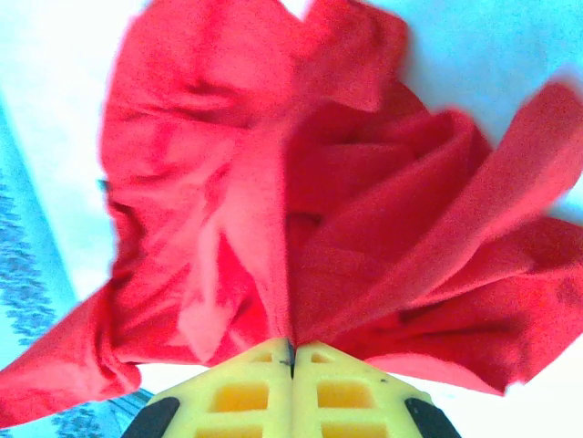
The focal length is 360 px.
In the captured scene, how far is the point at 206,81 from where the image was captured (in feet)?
0.935

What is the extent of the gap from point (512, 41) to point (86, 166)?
51.9cm

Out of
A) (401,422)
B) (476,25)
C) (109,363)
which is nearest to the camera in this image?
(401,422)

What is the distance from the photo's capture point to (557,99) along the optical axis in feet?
0.501

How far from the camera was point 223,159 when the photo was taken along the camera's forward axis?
0.920 feet

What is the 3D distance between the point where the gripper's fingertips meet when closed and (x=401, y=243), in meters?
0.113

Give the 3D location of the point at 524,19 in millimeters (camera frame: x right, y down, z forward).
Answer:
(102, -89, 155)

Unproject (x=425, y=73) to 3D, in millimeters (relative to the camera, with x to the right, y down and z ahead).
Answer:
(71, -79, 187)

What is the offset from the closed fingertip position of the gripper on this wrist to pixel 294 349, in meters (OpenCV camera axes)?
(0.000, -0.006, -0.009)

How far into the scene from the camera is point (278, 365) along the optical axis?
0.076m

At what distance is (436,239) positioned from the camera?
17.6cm

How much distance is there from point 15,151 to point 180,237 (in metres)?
0.594

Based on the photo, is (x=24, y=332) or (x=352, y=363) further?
(x=24, y=332)

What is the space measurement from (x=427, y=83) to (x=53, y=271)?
0.806 m

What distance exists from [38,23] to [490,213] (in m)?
0.583

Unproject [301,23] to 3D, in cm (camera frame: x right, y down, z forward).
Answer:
(0.6, -12.4, 22.1)

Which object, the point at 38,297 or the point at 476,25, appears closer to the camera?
the point at 476,25

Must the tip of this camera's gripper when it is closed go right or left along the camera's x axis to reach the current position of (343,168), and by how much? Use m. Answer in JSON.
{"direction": "right", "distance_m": 0.029}

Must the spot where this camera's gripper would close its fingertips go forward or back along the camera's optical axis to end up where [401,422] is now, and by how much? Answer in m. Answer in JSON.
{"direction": "back", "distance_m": 0.037}

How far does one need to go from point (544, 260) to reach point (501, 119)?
0.232 feet

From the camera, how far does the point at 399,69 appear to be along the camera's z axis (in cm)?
19.5

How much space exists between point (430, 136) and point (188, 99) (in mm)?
195

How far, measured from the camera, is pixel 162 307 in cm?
36.8

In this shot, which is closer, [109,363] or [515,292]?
[515,292]

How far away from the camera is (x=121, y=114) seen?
346mm

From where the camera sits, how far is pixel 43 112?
0.550 metres

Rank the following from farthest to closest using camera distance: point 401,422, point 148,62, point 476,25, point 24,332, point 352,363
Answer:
point 24,332, point 148,62, point 476,25, point 352,363, point 401,422
